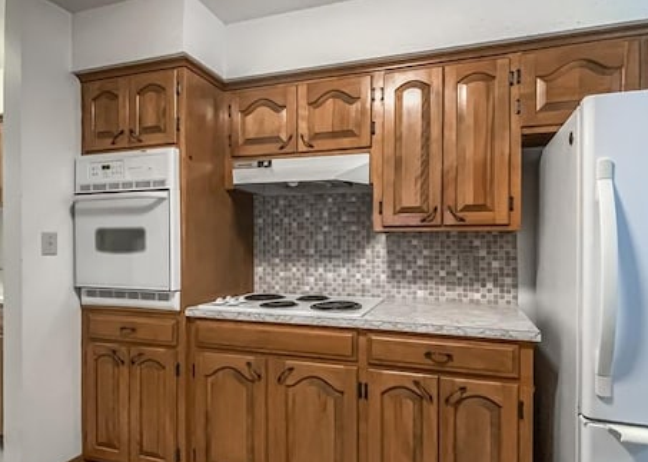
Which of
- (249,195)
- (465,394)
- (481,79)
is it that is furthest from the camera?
(249,195)

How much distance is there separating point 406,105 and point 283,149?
0.67 meters

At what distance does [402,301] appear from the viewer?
2277 millimetres

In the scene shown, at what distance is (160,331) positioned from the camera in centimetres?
208

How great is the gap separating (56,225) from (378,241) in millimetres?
1726

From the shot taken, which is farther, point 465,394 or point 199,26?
point 199,26

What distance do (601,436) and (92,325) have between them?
7.65ft

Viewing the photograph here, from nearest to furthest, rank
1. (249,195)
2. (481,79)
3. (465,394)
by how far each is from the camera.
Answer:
(465,394) < (481,79) < (249,195)

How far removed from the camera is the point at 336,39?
2169mm

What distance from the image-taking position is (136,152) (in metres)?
2.13

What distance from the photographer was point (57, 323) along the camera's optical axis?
6.98 ft

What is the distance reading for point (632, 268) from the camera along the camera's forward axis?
1199 millimetres

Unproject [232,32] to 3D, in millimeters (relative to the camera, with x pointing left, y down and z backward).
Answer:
(507, -1095, -2367)

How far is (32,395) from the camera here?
1981 mm

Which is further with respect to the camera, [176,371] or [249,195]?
[249,195]

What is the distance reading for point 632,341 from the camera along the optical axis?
1.19 m

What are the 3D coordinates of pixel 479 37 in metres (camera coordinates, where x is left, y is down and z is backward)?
(-0.71, -0.87, -1.94)

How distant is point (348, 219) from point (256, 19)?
1202mm

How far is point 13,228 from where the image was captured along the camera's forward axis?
78.7 inches

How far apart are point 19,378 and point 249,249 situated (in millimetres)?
1335

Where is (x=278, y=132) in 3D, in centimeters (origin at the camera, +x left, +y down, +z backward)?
(25, -52, -226)

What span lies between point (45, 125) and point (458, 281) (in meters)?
2.28

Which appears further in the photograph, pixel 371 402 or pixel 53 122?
pixel 53 122
